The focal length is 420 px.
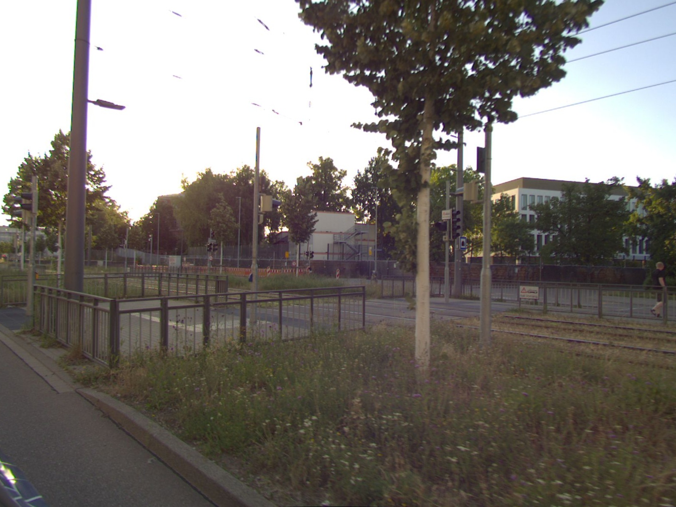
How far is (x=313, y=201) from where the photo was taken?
2534cm

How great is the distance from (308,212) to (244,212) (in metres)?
42.2

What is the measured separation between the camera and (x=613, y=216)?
4781cm

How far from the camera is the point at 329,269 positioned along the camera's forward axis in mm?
50593

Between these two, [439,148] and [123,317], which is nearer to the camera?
[439,148]

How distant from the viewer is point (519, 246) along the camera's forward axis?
4589 cm

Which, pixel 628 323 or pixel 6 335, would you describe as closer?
pixel 6 335

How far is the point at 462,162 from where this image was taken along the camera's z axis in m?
19.4

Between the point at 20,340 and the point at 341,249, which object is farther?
the point at 341,249

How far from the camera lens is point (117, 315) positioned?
10.8m

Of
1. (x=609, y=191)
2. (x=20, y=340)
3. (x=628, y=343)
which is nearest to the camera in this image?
(x=20, y=340)

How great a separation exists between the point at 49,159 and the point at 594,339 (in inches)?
741

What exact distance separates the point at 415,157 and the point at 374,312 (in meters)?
8.63

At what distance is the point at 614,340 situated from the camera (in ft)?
28.3

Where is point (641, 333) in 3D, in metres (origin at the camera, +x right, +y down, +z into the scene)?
(6.81, 1.74, 9.51)

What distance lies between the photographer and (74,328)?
27.9ft

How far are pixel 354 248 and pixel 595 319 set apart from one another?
47857mm

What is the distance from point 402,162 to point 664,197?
3523 centimetres

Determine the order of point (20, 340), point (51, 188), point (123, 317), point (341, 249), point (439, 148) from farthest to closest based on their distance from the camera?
point (341, 249) > point (51, 188) > point (123, 317) > point (20, 340) > point (439, 148)

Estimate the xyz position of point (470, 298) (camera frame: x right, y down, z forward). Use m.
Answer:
(5.89, 1.94, 18.84)

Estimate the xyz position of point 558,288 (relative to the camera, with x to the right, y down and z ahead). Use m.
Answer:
(6.50, 0.99, 12.51)

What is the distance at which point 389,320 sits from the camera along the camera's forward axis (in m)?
10.7

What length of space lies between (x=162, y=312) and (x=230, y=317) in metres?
2.23
